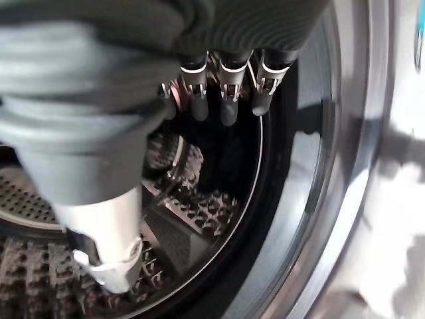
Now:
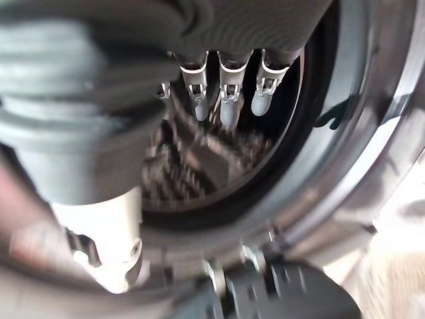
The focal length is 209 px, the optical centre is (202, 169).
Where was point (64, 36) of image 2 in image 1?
on the gripper
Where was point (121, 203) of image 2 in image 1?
on the gripper
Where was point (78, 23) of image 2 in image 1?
on the gripper
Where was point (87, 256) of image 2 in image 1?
on the gripper
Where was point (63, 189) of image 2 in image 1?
on the gripper
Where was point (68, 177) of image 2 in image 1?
on the gripper
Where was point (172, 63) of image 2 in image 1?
on the gripper
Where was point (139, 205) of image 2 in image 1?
on the gripper
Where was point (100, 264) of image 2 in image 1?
on the gripper
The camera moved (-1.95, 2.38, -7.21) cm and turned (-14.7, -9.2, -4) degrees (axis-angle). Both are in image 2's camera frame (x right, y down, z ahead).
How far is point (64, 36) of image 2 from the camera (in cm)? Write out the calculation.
Match in image 1: it moves with the camera, so can't triangulate
Depth ≈ 4.2 cm
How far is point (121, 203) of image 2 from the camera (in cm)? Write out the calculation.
Match in image 1: it moves with the camera, so can't triangulate
Depth ≈ 7.0 cm
